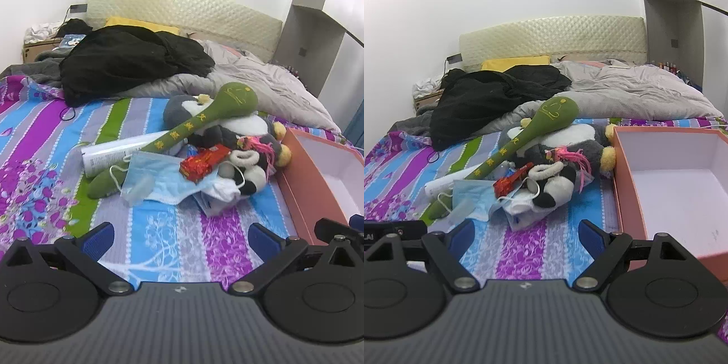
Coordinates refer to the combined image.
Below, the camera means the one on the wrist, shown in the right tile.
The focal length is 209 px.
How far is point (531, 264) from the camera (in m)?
0.318
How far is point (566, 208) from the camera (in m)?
0.413
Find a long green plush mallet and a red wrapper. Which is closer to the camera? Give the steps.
Long green plush mallet: pixel (537, 129), depth: about 48.0 cm
Red wrapper: pixel (512, 182), depth: about 40.4 cm
Comparison: 40.4 < 48.0
Closer to the camera: red wrapper
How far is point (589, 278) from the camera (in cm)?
5.8
